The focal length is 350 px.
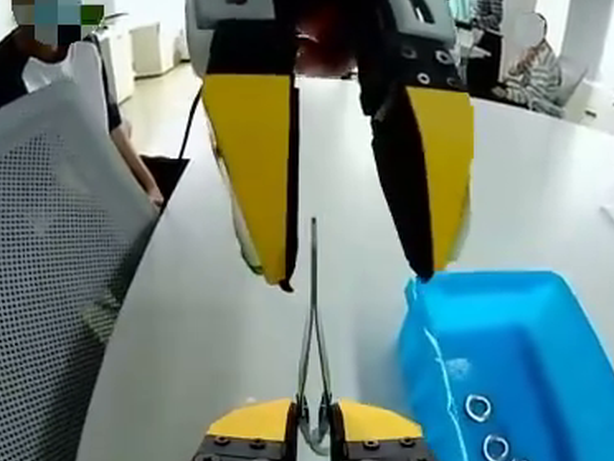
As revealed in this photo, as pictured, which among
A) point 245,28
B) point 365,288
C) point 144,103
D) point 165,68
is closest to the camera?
point 245,28

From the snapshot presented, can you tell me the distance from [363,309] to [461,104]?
0.574 ft

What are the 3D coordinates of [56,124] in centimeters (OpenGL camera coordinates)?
(-19.8, 8.5, -21.5)

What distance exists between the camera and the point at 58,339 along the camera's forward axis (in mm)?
187

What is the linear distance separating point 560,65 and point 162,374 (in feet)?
8.37

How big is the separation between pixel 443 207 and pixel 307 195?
0.27m

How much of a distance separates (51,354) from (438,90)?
0.26m

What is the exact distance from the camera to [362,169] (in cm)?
39.6

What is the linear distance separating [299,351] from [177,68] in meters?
4.65

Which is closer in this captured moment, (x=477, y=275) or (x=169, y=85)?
(x=477, y=275)

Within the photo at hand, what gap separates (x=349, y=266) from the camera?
0.886 feet

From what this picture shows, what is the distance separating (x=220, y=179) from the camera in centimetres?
36.6

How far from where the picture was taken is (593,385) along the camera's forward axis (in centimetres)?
14.1

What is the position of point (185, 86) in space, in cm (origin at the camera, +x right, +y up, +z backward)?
(-125.2, 148.3, -323.0)

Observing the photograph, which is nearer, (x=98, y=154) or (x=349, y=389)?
(x=349, y=389)

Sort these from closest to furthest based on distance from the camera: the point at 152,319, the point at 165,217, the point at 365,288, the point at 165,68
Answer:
the point at 152,319 → the point at 365,288 → the point at 165,217 → the point at 165,68

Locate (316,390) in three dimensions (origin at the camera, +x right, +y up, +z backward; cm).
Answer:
(0.5, -9.2, -18.7)

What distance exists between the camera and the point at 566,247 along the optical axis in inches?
11.92

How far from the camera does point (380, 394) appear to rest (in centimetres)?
18.5

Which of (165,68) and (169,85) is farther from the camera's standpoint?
(165,68)

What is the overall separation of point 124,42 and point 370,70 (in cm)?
372.2

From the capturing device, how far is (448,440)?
0.12m

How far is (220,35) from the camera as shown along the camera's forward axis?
0.261 ft
